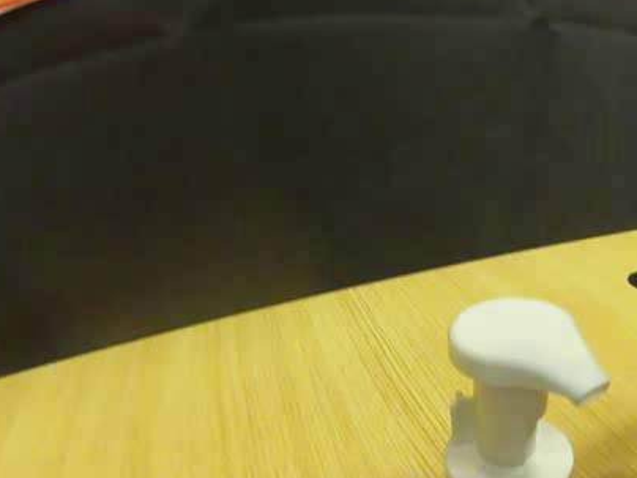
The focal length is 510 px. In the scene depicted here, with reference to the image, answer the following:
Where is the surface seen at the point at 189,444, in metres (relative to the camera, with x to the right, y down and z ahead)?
(-0.102, 0.157, 0.330)

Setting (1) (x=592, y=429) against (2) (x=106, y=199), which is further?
(2) (x=106, y=199)

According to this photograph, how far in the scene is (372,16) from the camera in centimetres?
41.0

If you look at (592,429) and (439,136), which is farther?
(439,136)

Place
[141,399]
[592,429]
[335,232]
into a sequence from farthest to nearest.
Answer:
1. [335,232]
2. [141,399]
3. [592,429]

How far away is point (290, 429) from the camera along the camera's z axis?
0.327 meters

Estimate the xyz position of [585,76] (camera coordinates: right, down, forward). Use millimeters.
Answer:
(261, -211, 460)

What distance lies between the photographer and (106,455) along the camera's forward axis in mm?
330

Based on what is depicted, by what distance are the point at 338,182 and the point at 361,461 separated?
0.289 metres

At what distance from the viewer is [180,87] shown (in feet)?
1.328

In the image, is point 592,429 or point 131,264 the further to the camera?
point 131,264

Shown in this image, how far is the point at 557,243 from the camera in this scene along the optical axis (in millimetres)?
555

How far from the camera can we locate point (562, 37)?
435 mm

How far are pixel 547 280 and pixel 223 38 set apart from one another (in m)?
0.406

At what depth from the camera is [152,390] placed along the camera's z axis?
40.5cm

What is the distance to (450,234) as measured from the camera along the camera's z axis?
20.69 inches

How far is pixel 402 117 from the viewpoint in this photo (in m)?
0.462

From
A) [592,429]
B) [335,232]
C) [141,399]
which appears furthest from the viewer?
[335,232]

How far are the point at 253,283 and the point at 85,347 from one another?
0.651 feet

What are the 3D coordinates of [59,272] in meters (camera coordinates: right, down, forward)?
(-0.258, 0.021, 0.449)

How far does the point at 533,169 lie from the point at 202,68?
35.0 centimetres

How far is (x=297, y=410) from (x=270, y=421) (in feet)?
0.072

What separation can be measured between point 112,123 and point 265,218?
0.179 meters
